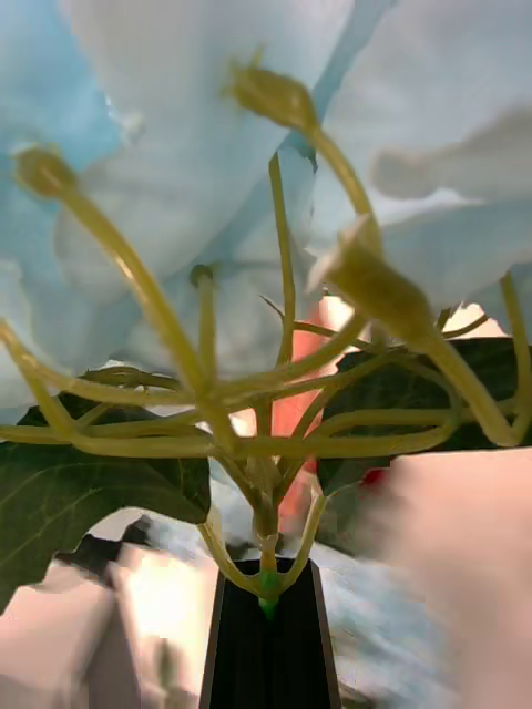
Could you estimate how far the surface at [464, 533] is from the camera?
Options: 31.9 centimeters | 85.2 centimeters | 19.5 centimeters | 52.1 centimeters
31.9 centimeters
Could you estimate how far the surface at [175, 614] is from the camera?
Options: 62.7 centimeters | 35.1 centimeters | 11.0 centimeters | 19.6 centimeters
62.7 centimeters
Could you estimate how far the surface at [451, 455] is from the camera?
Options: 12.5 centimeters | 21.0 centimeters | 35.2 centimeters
35.2 centimeters
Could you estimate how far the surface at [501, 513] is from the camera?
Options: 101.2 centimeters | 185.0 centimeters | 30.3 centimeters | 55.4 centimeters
30.3 centimeters
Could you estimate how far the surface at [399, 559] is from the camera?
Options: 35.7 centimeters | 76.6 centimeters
35.7 centimeters
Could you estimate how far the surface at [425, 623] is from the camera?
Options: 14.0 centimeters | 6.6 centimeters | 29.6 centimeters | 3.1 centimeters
29.6 centimeters
